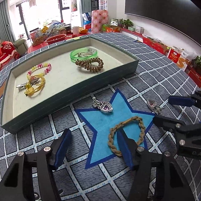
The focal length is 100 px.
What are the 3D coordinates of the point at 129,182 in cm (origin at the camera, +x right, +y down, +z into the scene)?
(3.9, 10.1, 8.3)

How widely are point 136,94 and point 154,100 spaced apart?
3.8cm

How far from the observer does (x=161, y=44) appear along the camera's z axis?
1192 millimetres

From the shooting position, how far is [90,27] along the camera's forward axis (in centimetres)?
207.1

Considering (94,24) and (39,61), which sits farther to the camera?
(94,24)

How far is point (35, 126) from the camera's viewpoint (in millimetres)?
123

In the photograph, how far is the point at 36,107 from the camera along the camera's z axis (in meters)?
0.11

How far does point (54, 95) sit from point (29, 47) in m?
2.65

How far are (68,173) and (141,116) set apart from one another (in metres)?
0.13

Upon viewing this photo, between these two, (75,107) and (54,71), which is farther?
(54,71)

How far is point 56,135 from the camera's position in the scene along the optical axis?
118 millimetres

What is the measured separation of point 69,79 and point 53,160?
158mm

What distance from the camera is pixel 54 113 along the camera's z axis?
0.460ft

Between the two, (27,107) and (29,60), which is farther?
(29,60)

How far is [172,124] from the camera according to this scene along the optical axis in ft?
0.31

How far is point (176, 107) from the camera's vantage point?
0.15 m

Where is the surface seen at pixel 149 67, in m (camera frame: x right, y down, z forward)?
(0.138, -0.092, 0.230)
